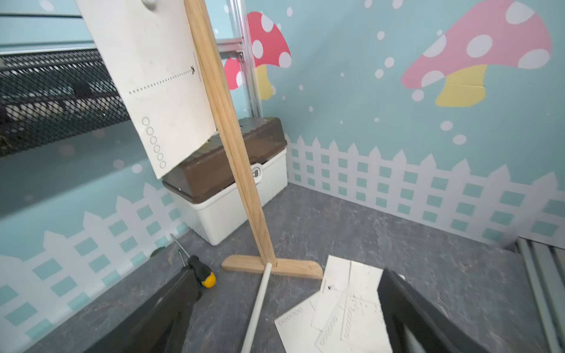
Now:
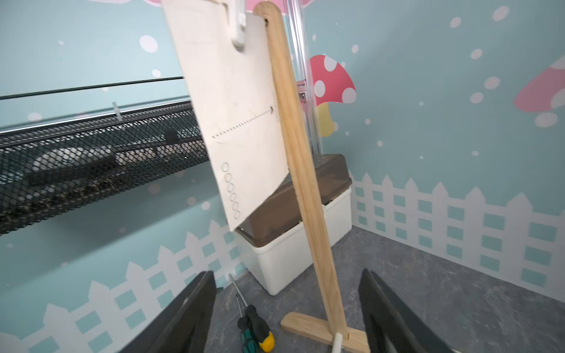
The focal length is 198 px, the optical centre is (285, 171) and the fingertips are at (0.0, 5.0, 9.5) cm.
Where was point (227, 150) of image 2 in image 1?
[147, 106]
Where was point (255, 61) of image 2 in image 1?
[170, 20]
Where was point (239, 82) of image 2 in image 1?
[152, 41]
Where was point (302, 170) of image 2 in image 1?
[229, 128]
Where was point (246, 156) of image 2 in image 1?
[167, 113]
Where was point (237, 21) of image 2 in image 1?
out of view
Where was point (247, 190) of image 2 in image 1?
[172, 143]
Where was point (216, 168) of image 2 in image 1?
[136, 122]
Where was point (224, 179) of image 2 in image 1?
[146, 131]
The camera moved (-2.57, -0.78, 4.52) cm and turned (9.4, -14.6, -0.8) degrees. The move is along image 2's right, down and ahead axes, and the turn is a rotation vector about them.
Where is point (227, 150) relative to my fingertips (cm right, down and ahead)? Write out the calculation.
In image 1: (147, 106)
Lens distortion: small, but non-square pixels can throw off triangulation
Estimated depth ~ 14.0 cm
Right of the camera = (x - centre x) * depth / focal length = (227 - 285) * 14.0 / 198 = -4.1 cm
Down from the camera = (y - centre y) * depth / focal length = (150 - 171) * 14.0 / 198 = -1.5 cm
From the fingertips = (right, down, depth) - fingertips = (-4.1, -1.5, 14.0) - (0.0, 5.0, 9.5) = (-4.1, -6.5, 4.5) cm
Is that point where the fingertips would close? no
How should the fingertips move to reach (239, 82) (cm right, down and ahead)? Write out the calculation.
In image 1: (152, 41)
Lens distortion: small
With the camera's turn undone = (152, 41) rotated by (-9.4, 14.6, 0.8) degrees = (224, 94)
Disparity in x = 224 - 239 = -15 px
Pixels from centre = 224 - 285 = -61 px
Depth = (focal length * move right - pixels from centre * move ahead) / disparity = (198 * (-2.57) - (-61) * 4.52) / (-15) = (-508.86 - (-275.72)) / (-15) = -233.14 / (-15) = 15.5 cm
Right of the camera ~ -3.6 cm
Down from the camera ~ -6.6 cm
From the fingertips = (right, down, depth) - fingertips = (-3.6, -6.6, 15.5) - (0.0, 5.0, 9.5) = (-3.6, -11.6, 6.0) cm
Is that point where the fingertips would close? no
